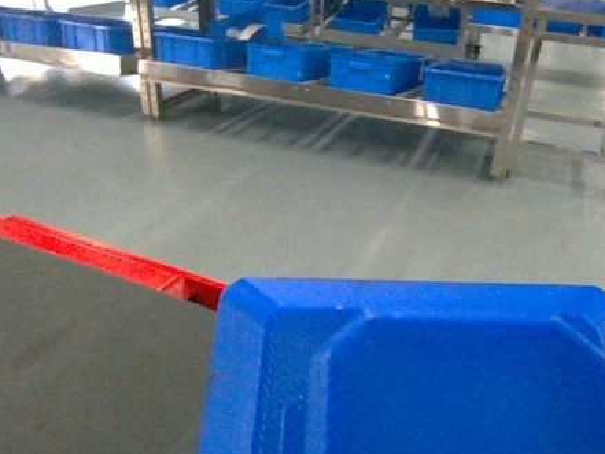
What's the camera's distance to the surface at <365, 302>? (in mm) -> 67 mm
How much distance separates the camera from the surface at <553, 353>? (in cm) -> 6.2 cm
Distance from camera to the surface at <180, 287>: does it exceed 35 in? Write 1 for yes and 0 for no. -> 0
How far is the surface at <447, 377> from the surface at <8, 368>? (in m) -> 0.404 m
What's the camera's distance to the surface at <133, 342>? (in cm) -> 41.8 cm
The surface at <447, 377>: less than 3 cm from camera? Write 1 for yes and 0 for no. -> 0
